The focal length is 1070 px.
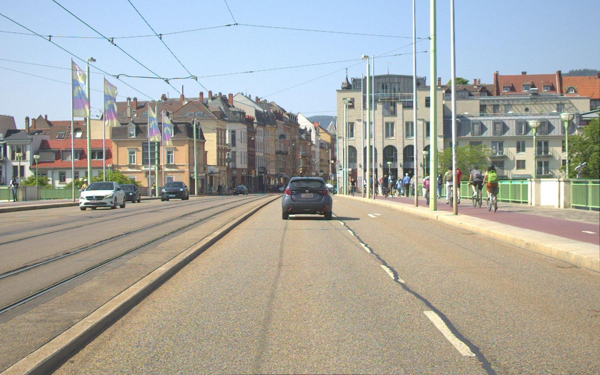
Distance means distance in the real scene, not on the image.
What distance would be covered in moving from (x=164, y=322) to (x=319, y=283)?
427 centimetres

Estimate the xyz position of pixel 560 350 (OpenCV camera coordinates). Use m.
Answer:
(2.25, 1.40, 9.26)

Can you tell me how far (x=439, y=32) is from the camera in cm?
4189

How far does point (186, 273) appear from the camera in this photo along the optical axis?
1585 cm

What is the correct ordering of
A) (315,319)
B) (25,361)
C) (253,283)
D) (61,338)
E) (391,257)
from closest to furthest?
(25,361)
(61,338)
(315,319)
(253,283)
(391,257)

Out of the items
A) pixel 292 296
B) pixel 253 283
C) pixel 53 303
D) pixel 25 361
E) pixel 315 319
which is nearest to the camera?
pixel 25 361

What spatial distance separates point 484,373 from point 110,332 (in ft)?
12.0

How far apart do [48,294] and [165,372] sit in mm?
5102

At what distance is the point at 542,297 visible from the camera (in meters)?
13.3

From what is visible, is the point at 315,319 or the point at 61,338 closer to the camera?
the point at 61,338

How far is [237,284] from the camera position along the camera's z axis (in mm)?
14439

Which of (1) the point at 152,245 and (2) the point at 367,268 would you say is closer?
(2) the point at 367,268

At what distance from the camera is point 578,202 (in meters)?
39.1

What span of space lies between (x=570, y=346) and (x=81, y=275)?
302 inches

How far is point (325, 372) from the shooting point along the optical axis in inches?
322

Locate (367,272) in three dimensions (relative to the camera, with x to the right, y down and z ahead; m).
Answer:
(1.04, 1.29, 16.40)

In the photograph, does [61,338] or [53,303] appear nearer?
[61,338]

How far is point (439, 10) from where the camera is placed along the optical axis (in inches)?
1645

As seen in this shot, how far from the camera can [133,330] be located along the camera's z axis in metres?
10.1

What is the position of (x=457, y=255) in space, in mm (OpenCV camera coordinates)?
(2947, 1265, 20065)

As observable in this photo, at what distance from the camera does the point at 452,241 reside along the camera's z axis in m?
24.4

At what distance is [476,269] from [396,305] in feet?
16.4

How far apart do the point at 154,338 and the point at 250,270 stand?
7011 mm
